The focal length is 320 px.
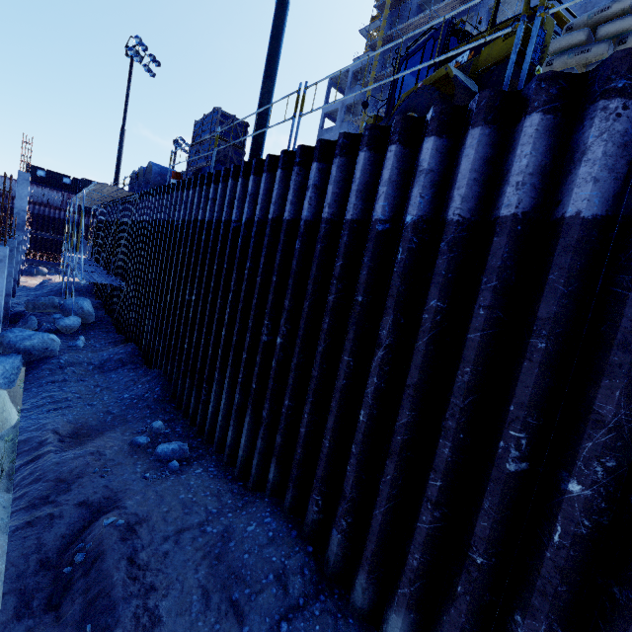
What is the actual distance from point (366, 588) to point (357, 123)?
137 ft

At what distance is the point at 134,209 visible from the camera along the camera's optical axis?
1423 cm

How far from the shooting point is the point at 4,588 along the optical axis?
3934mm

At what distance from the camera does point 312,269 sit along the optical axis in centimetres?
479

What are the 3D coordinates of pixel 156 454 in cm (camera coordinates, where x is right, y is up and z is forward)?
(-322, -280, 638)

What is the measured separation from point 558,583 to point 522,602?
39 cm

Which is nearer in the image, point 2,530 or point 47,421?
point 47,421

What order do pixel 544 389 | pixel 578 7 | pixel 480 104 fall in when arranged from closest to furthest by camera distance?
pixel 544 389
pixel 480 104
pixel 578 7

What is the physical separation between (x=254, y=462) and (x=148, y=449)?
2679 millimetres

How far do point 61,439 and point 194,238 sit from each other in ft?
18.3

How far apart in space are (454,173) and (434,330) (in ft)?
5.49

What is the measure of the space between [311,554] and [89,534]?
3.10 meters

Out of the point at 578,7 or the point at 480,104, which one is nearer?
the point at 480,104

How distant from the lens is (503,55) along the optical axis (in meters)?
5.42

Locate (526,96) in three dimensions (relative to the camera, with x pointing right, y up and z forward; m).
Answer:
(1.91, 1.99, 2.87)

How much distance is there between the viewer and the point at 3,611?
370cm

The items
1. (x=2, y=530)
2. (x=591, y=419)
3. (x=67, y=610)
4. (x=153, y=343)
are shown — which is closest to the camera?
(x=591, y=419)

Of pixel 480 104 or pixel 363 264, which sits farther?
pixel 363 264

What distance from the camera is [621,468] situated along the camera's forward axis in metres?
2.27

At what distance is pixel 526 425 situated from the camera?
2645 mm

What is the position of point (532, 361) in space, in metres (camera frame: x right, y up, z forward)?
(1.80, -0.38, 2.62)

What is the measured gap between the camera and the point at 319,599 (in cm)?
383

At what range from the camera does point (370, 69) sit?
119ft
